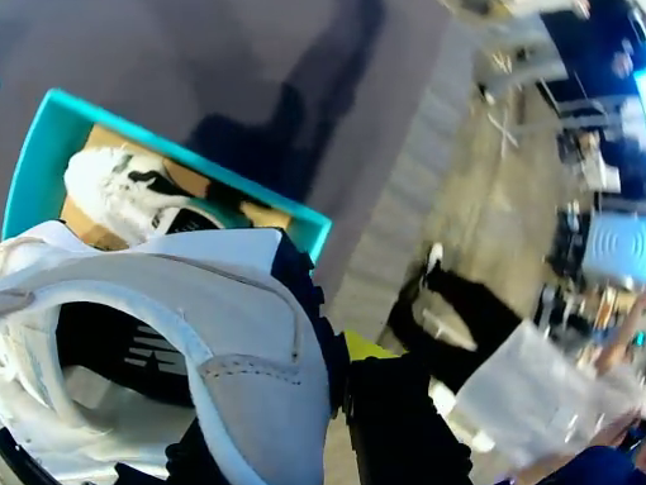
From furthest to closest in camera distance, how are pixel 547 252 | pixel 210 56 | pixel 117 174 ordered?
1. pixel 547 252
2. pixel 210 56
3. pixel 117 174

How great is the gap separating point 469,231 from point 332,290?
1482mm

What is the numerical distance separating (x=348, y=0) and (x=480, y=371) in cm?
101.5

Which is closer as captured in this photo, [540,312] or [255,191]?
[255,191]

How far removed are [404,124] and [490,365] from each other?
73.1cm

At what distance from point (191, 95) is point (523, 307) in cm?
286.8

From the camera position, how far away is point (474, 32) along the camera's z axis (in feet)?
1.535

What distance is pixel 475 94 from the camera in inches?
57.25

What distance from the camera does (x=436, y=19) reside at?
423mm

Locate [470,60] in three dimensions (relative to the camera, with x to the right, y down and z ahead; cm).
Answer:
(36.5, -43.9, 46.8)

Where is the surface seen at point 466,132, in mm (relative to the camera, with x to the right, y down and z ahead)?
(943, -706, 1461)

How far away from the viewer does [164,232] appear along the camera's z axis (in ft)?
0.759

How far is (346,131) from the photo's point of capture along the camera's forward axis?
1.303ft

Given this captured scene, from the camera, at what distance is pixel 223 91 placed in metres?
0.328

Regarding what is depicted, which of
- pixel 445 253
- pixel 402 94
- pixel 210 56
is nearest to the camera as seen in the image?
pixel 210 56

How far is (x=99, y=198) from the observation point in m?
0.225

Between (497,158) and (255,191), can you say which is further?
(497,158)

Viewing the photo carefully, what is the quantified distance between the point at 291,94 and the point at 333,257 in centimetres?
26.4

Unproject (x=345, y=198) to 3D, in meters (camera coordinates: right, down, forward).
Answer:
(0.035, -0.069, 0.413)

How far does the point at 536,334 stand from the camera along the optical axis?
2.112 feet

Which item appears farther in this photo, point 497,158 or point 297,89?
point 497,158

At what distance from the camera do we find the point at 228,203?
35.2cm
